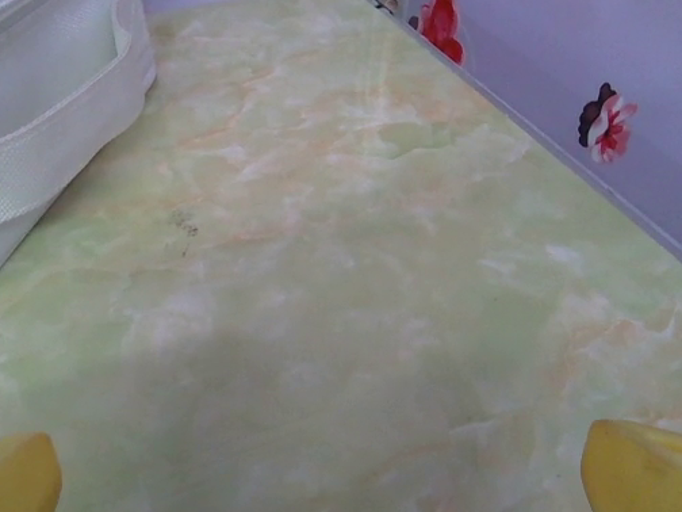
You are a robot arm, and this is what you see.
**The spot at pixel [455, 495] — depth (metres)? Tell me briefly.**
Roughly 0.158 m from the viewpoint.

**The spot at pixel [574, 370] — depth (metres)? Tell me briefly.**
Roughly 0.189 m from the viewpoint.

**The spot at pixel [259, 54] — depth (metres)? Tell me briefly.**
Roughly 0.333 m from the viewpoint.

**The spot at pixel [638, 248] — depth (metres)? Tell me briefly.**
Roughly 0.231 m from the viewpoint.

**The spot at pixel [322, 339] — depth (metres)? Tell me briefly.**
Roughly 0.192 m from the viewpoint.

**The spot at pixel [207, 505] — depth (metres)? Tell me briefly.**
Roughly 0.151 m from the viewpoint.

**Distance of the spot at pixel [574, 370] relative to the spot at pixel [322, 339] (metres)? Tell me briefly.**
~0.089 m

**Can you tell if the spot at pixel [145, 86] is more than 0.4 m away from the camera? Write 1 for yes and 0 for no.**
0

